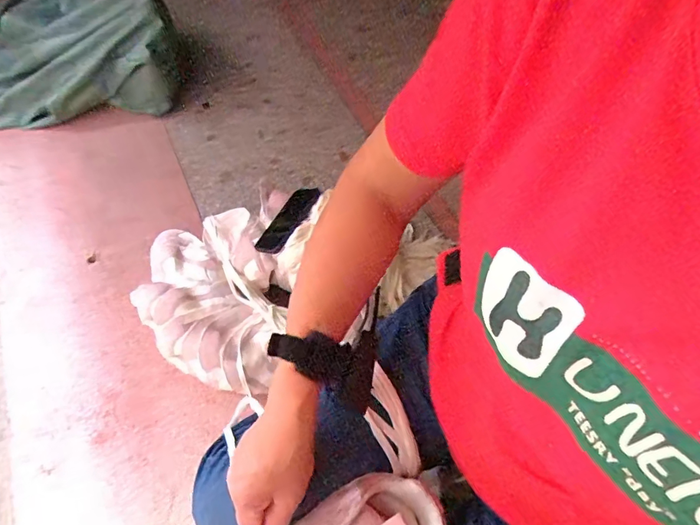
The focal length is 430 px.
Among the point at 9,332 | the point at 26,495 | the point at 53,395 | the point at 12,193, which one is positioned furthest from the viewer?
the point at 12,193

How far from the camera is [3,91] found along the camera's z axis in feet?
4.339

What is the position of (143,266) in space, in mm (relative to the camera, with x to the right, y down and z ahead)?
(-540, 11, 1062)

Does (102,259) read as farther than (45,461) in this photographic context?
Yes

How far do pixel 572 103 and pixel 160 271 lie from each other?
2.864 feet

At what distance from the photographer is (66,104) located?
1.249 metres

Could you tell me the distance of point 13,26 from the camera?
146.2 centimetres

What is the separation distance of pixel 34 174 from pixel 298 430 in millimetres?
1353

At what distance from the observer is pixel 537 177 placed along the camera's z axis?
229mm

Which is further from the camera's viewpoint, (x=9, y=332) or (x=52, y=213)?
(x=52, y=213)

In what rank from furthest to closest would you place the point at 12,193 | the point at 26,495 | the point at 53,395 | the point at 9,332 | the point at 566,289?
the point at 12,193 → the point at 9,332 → the point at 53,395 → the point at 26,495 → the point at 566,289

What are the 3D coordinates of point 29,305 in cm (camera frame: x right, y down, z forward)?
(-78.4, 10.4, 97.1)

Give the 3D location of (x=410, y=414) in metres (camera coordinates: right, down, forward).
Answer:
(0.057, 0.150, 0.430)

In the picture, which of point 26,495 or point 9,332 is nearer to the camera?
point 26,495

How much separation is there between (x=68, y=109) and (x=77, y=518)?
116.5cm

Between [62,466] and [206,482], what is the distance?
559 mm

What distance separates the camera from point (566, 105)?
0.683ft

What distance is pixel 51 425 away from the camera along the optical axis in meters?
0.806

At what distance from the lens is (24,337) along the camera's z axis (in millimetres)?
931

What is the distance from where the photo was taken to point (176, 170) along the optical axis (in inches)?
51.73

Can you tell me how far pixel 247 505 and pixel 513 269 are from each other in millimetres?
268

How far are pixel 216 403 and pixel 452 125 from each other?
2.508ft

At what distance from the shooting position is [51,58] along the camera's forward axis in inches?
52.77
